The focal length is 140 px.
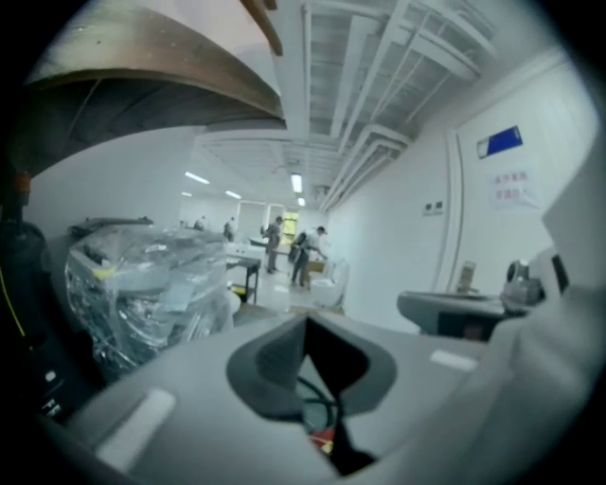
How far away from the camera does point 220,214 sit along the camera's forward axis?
3.785 meters

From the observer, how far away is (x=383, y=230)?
1.604m

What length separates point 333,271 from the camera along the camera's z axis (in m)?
3.066

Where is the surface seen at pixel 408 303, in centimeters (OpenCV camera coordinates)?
(9.3, 5.4, 10.4)

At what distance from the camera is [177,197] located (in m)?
1.446

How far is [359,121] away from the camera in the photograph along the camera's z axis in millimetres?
1327

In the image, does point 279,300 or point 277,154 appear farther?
point 279,300

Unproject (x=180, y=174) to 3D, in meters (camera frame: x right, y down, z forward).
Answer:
(-1.594, -0.884, 1.391)

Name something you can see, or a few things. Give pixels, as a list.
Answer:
- red vacuum cleaner (324, 438)

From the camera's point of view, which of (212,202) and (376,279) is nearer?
(376,279)

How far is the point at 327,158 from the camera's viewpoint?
2.373m

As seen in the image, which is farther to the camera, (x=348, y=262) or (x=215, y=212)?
(x=215, y=212)

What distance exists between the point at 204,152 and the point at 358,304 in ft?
12.838

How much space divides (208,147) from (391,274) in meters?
3.564

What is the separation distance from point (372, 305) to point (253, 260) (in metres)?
1.824

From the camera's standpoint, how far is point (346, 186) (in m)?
2.916

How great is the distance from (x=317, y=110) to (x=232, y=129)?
109.5 centimetres

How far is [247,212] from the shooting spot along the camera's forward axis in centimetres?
427.1
